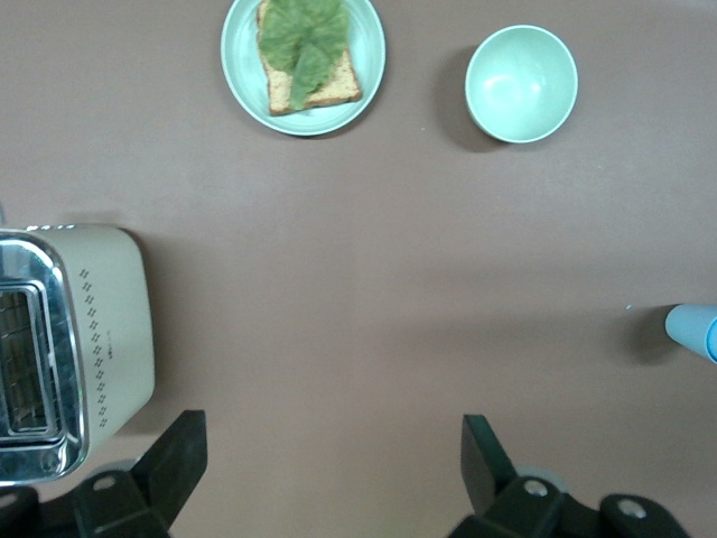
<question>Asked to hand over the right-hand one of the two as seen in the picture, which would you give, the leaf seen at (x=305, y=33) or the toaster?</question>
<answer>the leaf</answer>
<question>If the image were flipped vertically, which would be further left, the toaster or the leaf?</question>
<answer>the toaster</answer>
